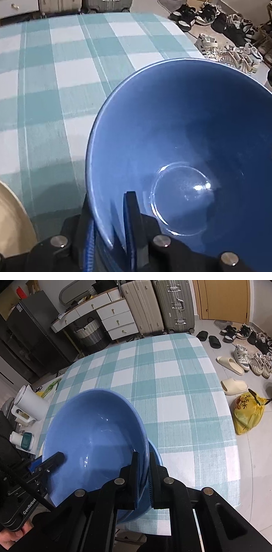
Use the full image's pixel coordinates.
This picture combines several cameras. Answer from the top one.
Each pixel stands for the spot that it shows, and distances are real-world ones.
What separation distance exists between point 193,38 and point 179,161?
148.4 centimetres

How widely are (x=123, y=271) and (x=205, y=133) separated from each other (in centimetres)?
14.0

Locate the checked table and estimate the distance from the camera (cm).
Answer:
(26, 83), 35.7 cm

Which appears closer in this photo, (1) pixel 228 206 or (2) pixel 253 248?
(2) pixel 253 248

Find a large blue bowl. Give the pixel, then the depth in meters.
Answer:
(202, 154), 0.197 meters

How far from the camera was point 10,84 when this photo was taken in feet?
1.144

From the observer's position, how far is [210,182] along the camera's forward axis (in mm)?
195

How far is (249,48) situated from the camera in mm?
1275

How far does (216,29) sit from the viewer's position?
1597 millimetres

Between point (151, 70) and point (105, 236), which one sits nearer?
point (105, 236)

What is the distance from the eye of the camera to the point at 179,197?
0.190m

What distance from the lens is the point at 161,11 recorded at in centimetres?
164.7

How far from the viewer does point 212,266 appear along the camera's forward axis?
69mm

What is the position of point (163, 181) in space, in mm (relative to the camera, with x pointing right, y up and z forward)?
(24, -40, 192)

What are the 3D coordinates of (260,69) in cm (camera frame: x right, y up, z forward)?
(93.9, 49.3, 140.6)

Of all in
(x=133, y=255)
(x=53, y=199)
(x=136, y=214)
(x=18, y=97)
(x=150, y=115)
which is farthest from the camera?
(x=18, y=97)

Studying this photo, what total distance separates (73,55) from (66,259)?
1.377ft

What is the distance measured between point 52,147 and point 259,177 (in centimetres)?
26.1

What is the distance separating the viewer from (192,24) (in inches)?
59.05
